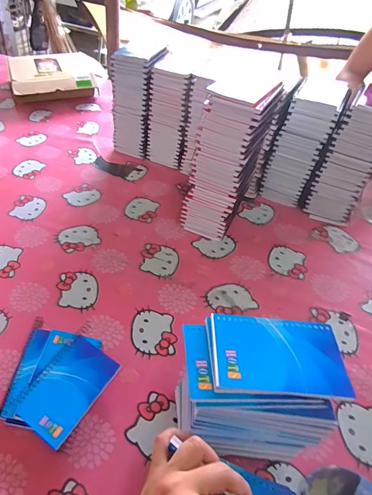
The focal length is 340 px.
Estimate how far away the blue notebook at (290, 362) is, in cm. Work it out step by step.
Edges: (211, 353), (344, 363)
Real span: about 13.7 cm
Span in the image = sqrt((344 - 211)^2 + (363 - 353)^2) = 133 px
Distance from the camera = focal length * real span / span in the image = 340 * 13.7 / 133 = 35.0 cm
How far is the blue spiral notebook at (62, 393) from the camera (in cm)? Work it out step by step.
Edges: (100, 349), (35, 433)
Real span: about 14.5 cm
Span in the image = sqrt((100 - 35)^2 + (433 - 349)^2) = 106 px
Distance from the camera = focal length * real span / span in the image = 340 * 14.5 / 106 = 46.5 cm
